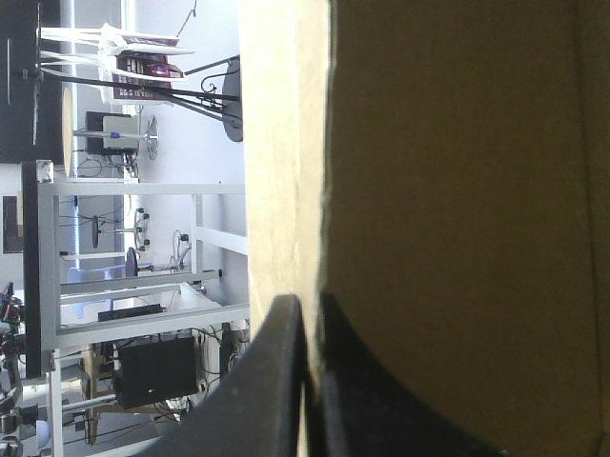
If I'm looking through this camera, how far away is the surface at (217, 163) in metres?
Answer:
3.23 m
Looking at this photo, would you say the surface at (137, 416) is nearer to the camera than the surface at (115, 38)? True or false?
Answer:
False
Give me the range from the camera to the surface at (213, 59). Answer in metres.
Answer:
3.12 m
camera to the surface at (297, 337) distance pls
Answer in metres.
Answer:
0.10 m
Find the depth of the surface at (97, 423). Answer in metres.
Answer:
3.38 m
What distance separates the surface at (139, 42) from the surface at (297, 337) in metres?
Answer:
2.66 m
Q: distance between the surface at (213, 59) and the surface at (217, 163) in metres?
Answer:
0.68 m
